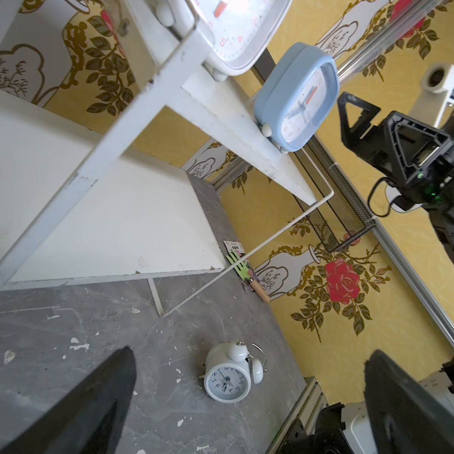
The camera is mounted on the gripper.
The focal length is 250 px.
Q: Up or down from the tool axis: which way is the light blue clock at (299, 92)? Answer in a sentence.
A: The gripper should go up.
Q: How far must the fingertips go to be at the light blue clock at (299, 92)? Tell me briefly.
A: About 223mm straight-line.
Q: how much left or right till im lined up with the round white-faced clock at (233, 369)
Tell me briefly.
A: Something like 19mm to the left.
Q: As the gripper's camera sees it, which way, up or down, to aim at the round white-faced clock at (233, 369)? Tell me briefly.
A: Down, toward the round white-faced clock at (233, 369).
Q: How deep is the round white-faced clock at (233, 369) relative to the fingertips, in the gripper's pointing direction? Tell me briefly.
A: 215mm along the approach axis.
